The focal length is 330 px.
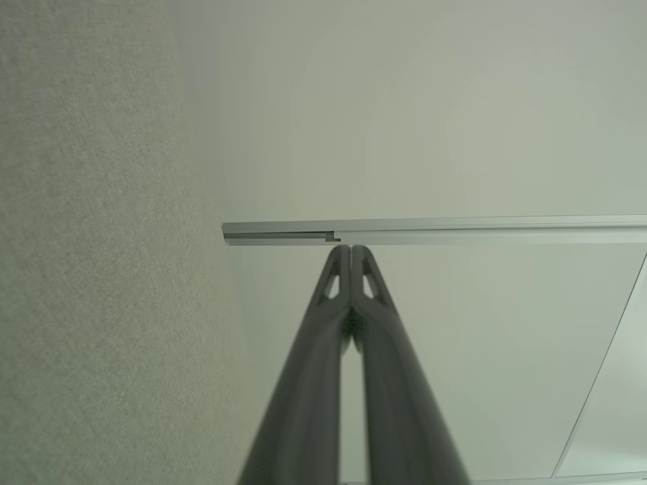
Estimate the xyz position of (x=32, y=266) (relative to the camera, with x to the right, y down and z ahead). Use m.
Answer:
(-0.142, 0.012, 0.173)

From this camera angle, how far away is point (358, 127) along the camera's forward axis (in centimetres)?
56.1

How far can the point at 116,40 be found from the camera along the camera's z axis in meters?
0.235

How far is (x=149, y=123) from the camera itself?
27.3 cm

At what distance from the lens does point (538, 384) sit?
78.1 centimetres

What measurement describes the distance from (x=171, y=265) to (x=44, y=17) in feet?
0.599

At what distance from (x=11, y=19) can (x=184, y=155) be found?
6.73 inches

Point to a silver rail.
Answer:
(501, 230)

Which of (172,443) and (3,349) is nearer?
(3,349)

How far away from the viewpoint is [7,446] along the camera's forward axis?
15.7 cm

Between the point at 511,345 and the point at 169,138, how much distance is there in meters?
0.800

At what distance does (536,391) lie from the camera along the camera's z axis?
31.12 inches

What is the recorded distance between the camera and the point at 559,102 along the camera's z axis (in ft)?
1.647

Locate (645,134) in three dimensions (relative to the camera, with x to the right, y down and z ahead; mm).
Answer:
(567, -191, 507)

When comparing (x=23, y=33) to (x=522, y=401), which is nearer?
(x=23, y=33)

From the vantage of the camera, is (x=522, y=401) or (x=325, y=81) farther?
(x=522, y=401)

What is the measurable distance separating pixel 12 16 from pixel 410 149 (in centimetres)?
50.8

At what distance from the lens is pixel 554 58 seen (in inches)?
18.85
